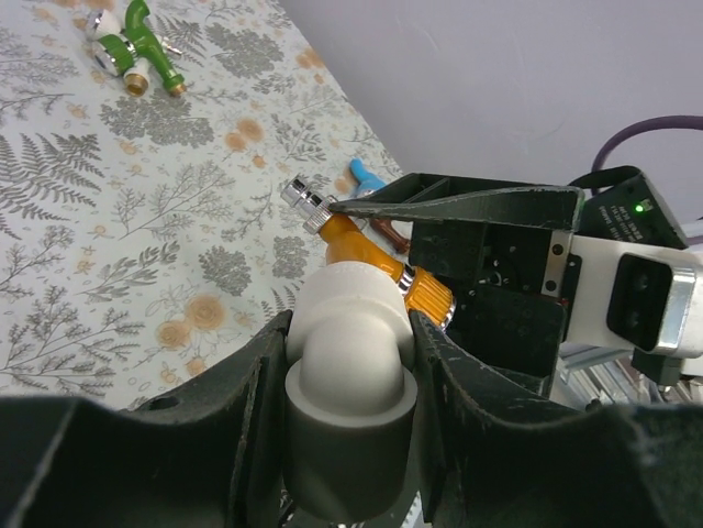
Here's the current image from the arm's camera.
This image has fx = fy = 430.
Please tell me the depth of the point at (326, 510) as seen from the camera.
Around 4.3 inches.
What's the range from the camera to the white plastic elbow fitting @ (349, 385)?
Around 4.0 inches.
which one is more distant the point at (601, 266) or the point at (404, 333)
The point at (601, 266).
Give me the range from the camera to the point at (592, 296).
Around 9.1 inches.
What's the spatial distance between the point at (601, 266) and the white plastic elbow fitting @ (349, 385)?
Around 7.4 inches.
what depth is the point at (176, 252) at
Around 17.8 inches.
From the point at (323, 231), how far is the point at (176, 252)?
Around 11.3 inches.
